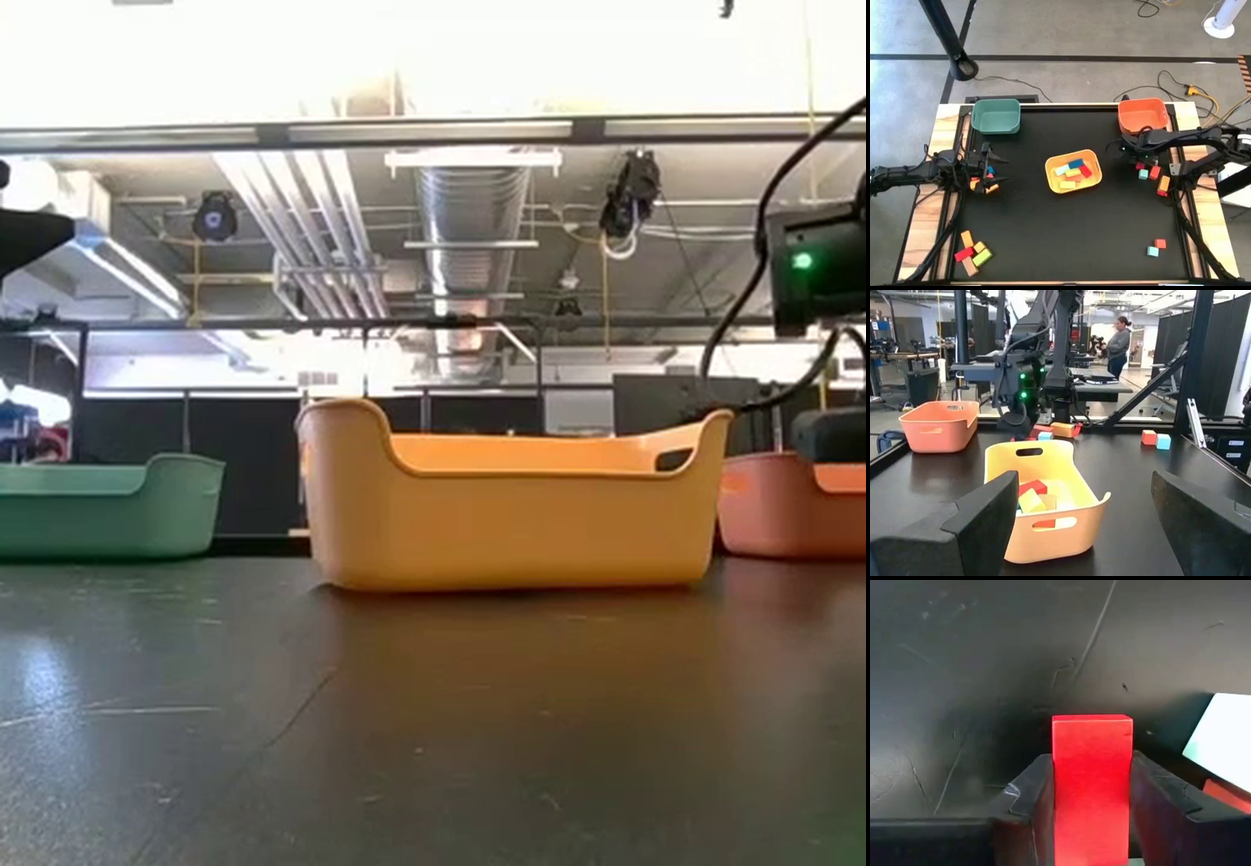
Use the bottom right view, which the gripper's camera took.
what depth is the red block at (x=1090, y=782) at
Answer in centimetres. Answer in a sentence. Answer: The red block at (x=1090, y=782) lies at roughly 9.8 cm from the camera.
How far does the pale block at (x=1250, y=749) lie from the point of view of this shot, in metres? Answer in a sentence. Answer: Looking through the camera, the pale block at (x=1250, y=749) is about 0.089 m away.
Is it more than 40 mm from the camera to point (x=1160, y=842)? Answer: Yes.
